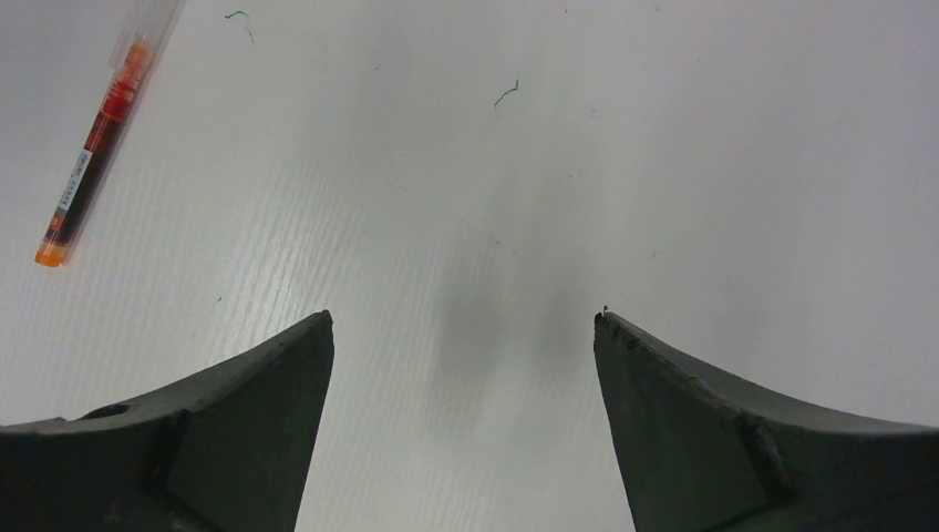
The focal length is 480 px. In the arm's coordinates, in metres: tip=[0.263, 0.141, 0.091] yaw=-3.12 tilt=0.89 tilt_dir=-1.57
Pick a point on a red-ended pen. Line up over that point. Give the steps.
Red-ended pen: at (92, 161)
Going straight down, the gripper lands at: (461, 302)
Gap right in the image ≈ -0.173 m
Gap up in the image ≈ 0.067 m
Image right, in the arm's axes = (cos(yaw), sin(yaw)) = (cos(-3.12), sin(-3.12)) = (-1.000, -0.022)
Image up, in the arm's axes = (-sin(yaw), cos(yaw)) = (0.022, -1.000)
Move = gap right × image right + gap up × image up = -0.173 × (-1.000, -0.022) + 0.067 × (0.022, -1.000) = (0.174, -0.063) m
Goal = tip + move = (0.263, 0.141) + (0.174, -0.063) = (0.437, 0.078) m
Length of the move = √(0.174² + (-0.063)²) = 0.185 m
Lined up before moving (within 0.02 m)? 0.185 ≥ 0.02, so no
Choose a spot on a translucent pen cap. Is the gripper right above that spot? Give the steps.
Translucent pen cap: at (151, 22)
Going straight down, the gripper lands at: (461, 302)
Gap right in the image ≈ -0.147 m
Gap up in the image ≈ 0.133 m
Image right, in the arm's axes = (cos(yaw), sin(yaw)) = (cos(-3.12), sin(-3.12)) = (-1.000, -0.022)
Image up, in the arm's axes = (-sin(yaw), cos(yaw)) = (0.022, -1.000)
Move = gap right × image right + gap up × image up = -0.147 × (-1.000, -0.022) + 0.133 × (0.022, -1.000) = (0.150, -0.130) m
Goal = tip + move = (0.263, 0.141) + (0.150, -0.130) = (0.413, 0.011) m
Length of the move = √(0.150² + (-0.130)²) = 0.198 m
Lined up (within 0.02 m)? 0.198 ≥ 0.02, so no
